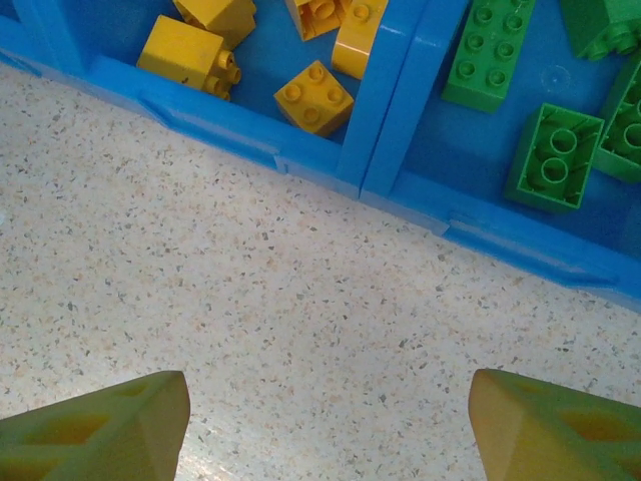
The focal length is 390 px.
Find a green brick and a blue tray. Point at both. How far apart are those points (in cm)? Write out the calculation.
Green brick: pixel (559, 139), depth ≈ 20.4 cm
Blue tray: pixel (439, 165), depth ≈ 22.3 cm
Gap in the image plane ≈ 5.9 cm
Depth gap = 22.3 - 20.4 = 1.9 cm
Straight-line distance = sqrt(gap in the image plane^2 + depth gap^2) = sqrt(5.9^2 + 1.9^2) = 6.2 cm
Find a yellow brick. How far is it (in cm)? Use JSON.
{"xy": [190, 55], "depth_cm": 20.3}
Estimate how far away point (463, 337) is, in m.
0.215
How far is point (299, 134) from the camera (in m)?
0.174
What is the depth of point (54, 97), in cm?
24.5
